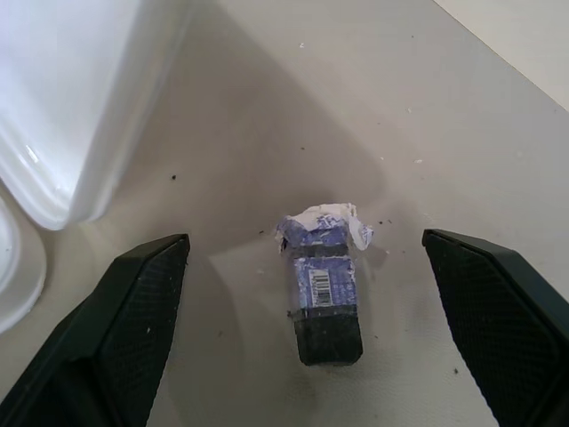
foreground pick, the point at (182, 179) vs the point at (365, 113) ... point at (182, 179)
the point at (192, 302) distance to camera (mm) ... 99
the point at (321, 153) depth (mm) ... 129
